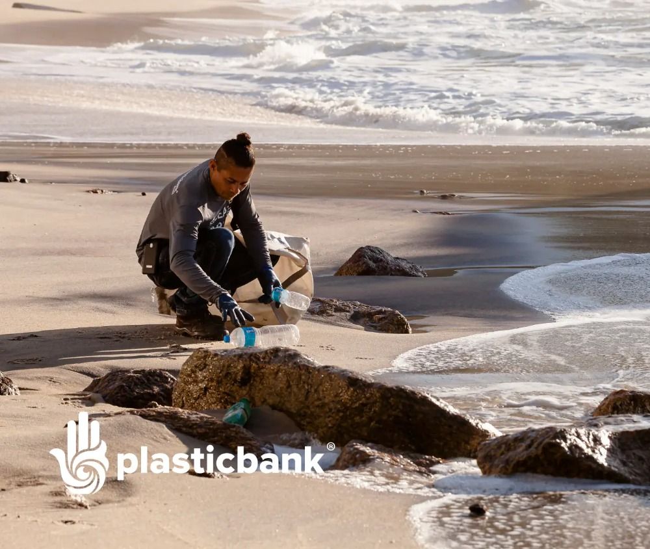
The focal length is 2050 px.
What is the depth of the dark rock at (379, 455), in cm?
683.6
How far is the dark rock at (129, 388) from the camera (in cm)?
832.0
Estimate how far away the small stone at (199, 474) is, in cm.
623.0
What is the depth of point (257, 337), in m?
10.375
